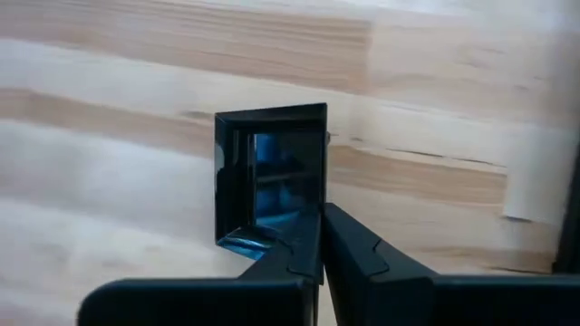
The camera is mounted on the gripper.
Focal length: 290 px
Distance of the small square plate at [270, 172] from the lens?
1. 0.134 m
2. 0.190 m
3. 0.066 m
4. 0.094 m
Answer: 1
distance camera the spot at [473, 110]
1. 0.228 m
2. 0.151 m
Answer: 2
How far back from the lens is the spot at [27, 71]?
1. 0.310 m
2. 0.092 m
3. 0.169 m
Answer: 3
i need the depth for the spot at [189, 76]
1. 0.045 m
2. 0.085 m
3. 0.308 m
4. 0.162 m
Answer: 4
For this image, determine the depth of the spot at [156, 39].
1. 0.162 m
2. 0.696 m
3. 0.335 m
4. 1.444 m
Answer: 1
